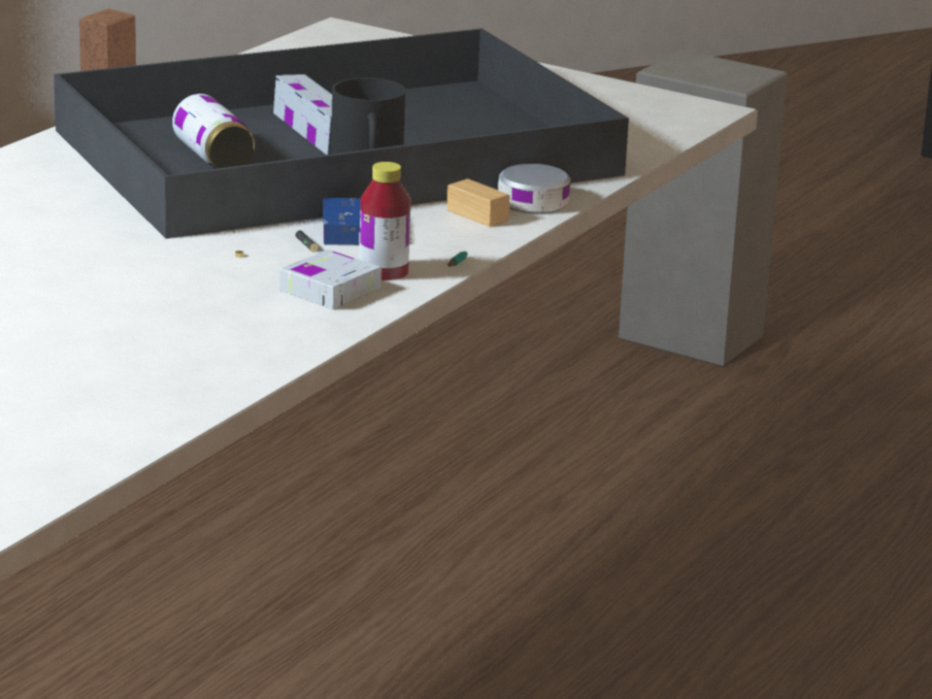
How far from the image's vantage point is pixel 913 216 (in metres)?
5.689

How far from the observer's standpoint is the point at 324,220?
287.8 cm

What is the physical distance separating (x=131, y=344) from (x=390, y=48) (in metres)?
0.892

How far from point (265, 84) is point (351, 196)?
1.308 ft

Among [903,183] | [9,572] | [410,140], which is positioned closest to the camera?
[9,572]

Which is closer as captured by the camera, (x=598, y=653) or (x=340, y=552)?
(x=598, y=653)

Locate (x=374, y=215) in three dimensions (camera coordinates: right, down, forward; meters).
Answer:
(-0.100, -0.146, 2.761)

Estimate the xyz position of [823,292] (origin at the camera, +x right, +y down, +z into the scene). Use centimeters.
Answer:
(74.0, -11.8, 525.2)

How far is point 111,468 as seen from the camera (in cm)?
234.6

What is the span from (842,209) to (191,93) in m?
2.727

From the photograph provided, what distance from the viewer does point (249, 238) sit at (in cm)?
289.0

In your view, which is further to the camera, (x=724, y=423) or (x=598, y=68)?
(x=598, y=68)

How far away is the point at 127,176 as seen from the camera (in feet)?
9.736

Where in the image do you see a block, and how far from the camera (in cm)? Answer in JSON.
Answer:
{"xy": [478, 202], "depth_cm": 295.2}

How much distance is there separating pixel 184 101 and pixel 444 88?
42.4 cm

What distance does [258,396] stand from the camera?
250.2cm

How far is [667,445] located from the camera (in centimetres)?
456.1

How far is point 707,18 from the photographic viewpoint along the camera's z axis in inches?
263.22
